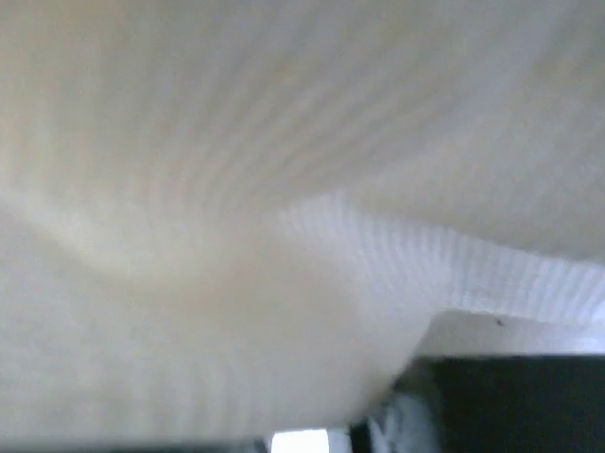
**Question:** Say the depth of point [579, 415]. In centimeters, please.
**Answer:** Close to 3.0 cm.

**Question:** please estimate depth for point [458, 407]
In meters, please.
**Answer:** Close to 0.030 m.

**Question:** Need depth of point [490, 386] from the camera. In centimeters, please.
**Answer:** It's 3.1 cm away.

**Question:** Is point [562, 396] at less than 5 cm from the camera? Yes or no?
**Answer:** Yes.

